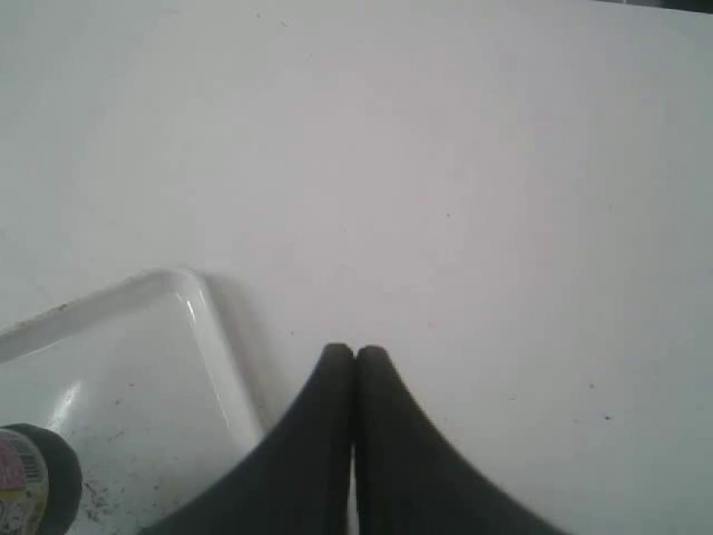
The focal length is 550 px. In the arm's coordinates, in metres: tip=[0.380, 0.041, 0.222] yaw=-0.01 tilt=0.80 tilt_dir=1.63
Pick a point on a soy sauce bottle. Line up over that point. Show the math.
Soy sauce bottle: at (28, 490)
Spot straight below the gripper: (369, 462)
Error right in the picture ≈ -0.140 m
Error up in the picture ≈ -0.018 m
Picture right, in the arm's axes = (cos(yaw), sin(yaw)) = (cos(-0.01), sin(-0.01)) = (1.000, -0.010)
Picture up, in the arm's axes = (-sin(yaw), cos(yaw)) = (0.010, 1.000)
Move = error right * picture right + error up * picture up = -0.140 * (1.000, -0.010) + (-0.018) * (0.010, 1.000) = (-0.140, -0.017) m
New position = tip + move = (0.380, 0.041) + (-0.140, -0.017) = (0.240, 0.024) m
Distance to move = sqrt((-0.140)^2 + (-0.017)^2) = 0.141 m
Lined up before the move (within 0.02 m)? 0.141 >= 0.02, so no
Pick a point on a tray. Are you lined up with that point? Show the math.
Tray: at (124, 368)
Spot straight below the gripper: (369, 462)
Error right in the picture ≈ -0.150 m
Error up in the picture ≈ 0.053 m
Picture right, in the arm's axes = (cos(yaw), sin(yaw)) = (cos(-0.01), sin(-0.01)) = (1.000, -0.010)
Picture up, in the arm's axes = (-sin(yaw), cos(yaw)) = (0.010, 1.000)
Move = error right * picture right + error up * picture up = -0.150 * (1.000, -0.010) + 0.053 * (0.010, 1.000) = (-0.149, 0.054) m
New position = tip + move = (0.380, 0.041) + (-0.149, 0.054) = (0.231, 0.095) m
Distance to move = sqrt((-0.149)^2 + 0.054^2) = 0.158 m
Lined up (within 0.02 m)? 0.158 >= 0.02, so no
